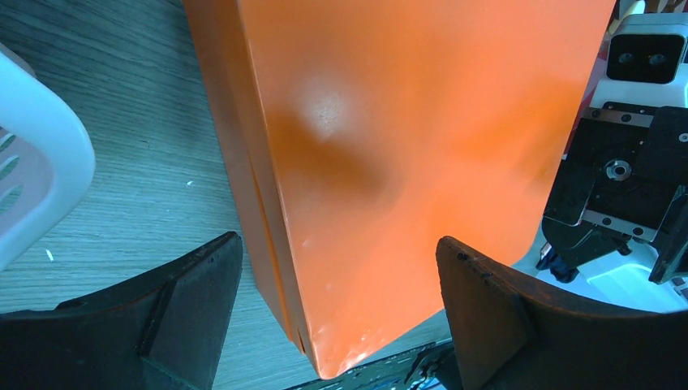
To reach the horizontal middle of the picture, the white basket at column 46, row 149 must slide right.
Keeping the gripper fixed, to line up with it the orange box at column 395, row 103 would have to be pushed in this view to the left.
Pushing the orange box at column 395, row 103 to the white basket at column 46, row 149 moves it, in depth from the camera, closer
